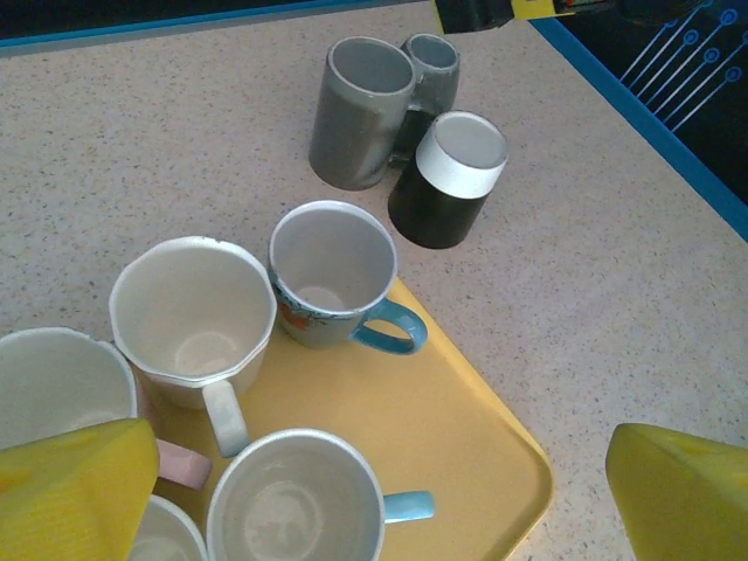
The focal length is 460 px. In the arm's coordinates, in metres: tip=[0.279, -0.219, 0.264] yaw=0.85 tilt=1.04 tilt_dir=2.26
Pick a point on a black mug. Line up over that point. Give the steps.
Black mug: at (450, 175)
Going straight down, the gripper lands at: (284, 518)
Error right in the picture ~ 0.099 m
Error up in the picture ~ 0.242 m
Picture right, in the arm's axes = (cos(yaw), sin(yaw)) = (cos(0.85), sin(0.85)) = (0.660, 0.751)
Picture up, in the arm's axes = (-sin(yaw), cos(yaw)) = (-0.751, 0.660)
Move = error right * picture right + error up * picture up = 0.099 * (0.660, 0.751) + 0.242 * (-0.751, 0.660) = (-0.116, 0.234) m
Goal = tip + move = (0.279, -0.219) + (-0.116, 0.234) = (0.163, 0.015) m
Length of the move = sqrt((-0.116)**2 + 0.234**2) = 0.261 m
Lined up before the move (within 0.02 m)? 0.261 >= 0.02, so no
